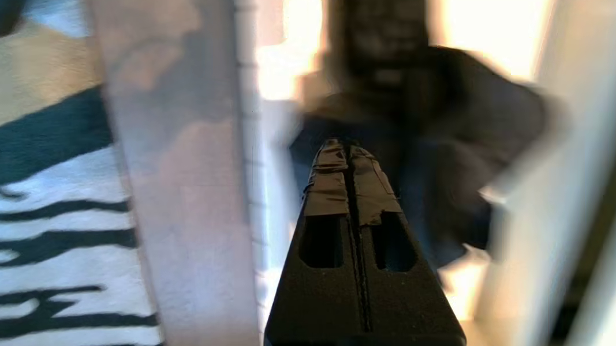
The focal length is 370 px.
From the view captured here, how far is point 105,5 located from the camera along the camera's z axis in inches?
19.53

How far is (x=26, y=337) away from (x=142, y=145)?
1.562 ft

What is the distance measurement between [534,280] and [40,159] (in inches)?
26.17

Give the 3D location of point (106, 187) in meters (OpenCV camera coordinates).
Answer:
(-0.328, 0.023, 0.602)

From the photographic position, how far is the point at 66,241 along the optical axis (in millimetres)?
634

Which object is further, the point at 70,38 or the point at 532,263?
the point at 70,38

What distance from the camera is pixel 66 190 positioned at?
0.597 metres

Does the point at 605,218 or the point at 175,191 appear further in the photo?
the point at 175,191

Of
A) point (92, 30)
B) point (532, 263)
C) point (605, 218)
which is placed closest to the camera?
point (605, 218)

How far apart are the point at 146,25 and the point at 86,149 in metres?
0.215

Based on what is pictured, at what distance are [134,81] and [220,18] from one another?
0.515ft

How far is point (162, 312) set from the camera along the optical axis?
28.71 inches

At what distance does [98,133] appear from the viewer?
1.854 ft

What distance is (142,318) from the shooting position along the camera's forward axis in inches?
28.63

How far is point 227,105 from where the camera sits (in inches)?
22.36

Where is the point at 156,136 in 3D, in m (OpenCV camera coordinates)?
(-0.237, -0.057, 0.578)

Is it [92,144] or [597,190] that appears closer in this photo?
[597,190]

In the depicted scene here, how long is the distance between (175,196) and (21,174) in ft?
0.764

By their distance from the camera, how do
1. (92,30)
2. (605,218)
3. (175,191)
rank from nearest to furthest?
1. (605,218)
2. (92,30)
3. (175,191)

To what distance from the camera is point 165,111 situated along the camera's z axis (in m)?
0.563

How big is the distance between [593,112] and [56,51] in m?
0.612

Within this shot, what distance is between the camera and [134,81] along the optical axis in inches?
21.29

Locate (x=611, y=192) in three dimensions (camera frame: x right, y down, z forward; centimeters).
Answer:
(18.9, 1.2, 22.9)
